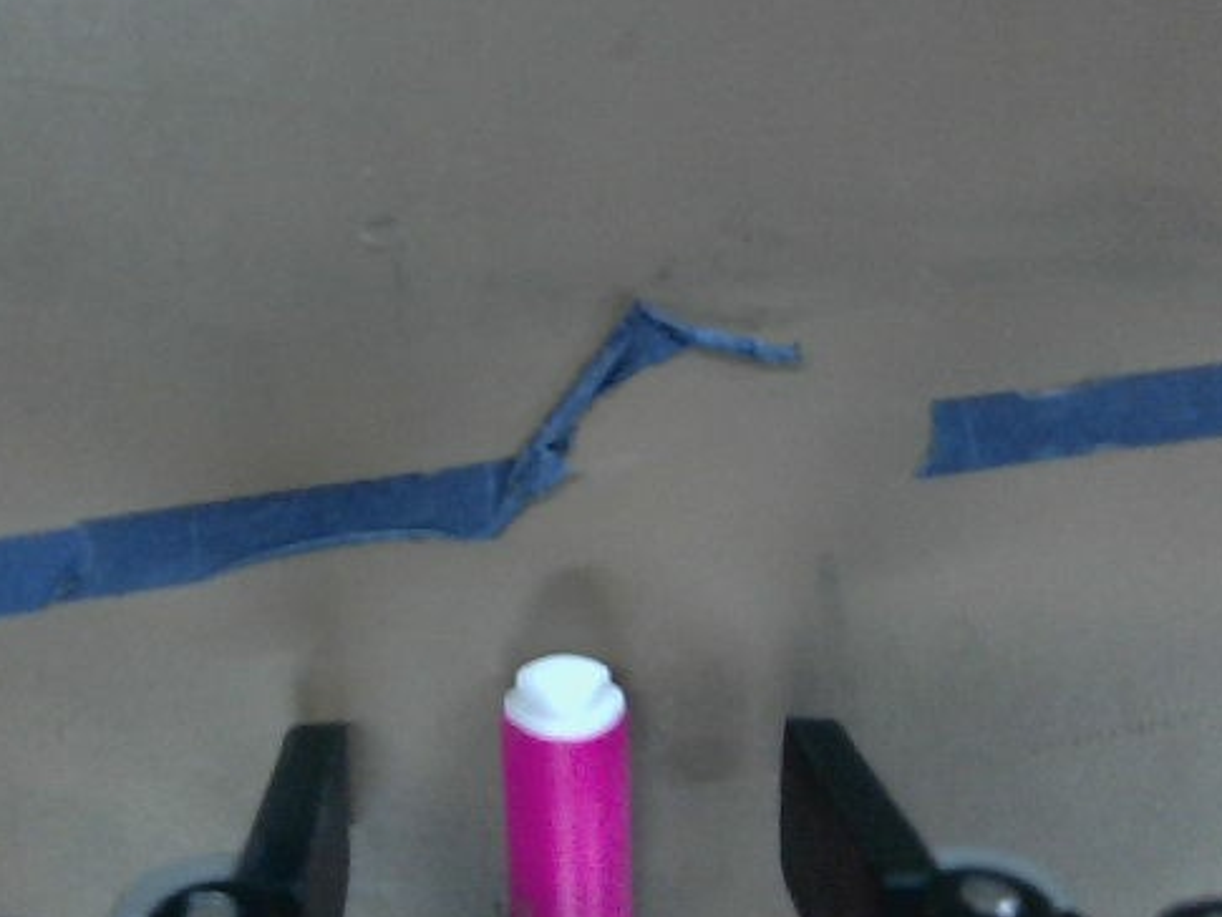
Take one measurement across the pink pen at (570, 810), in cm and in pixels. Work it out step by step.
True span ≈ 1.5 cm
Edges: (508, 812), (629, 810)
Apparent span = √((629 − 508)² + (812 − 810)²) = 121 px
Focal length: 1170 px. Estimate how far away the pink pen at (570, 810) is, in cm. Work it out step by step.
Depth = focal length × true span / apparent span = 1170 × 1.5 / 121 = 14.5 cm
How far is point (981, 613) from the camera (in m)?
0.157
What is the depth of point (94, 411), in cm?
14.3
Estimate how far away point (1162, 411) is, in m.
0.156
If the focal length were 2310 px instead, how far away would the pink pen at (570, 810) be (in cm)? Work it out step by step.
Depth = focal length × true span / apparent span = 2310 × 1.5 / 121 = 28.6 cm
